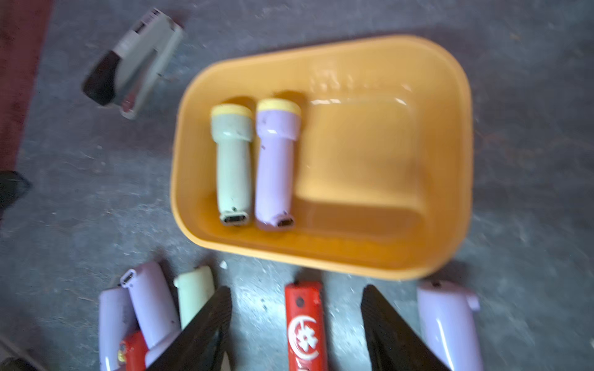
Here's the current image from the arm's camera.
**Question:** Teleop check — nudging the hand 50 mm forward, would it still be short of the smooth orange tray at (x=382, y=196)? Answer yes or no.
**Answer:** Yes

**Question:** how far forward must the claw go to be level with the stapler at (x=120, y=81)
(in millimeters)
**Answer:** 247 mm

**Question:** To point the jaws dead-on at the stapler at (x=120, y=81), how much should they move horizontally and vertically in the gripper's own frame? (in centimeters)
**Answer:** Left 23.9 cm, up 7.5 cm

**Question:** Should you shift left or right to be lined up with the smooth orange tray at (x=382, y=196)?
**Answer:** Right

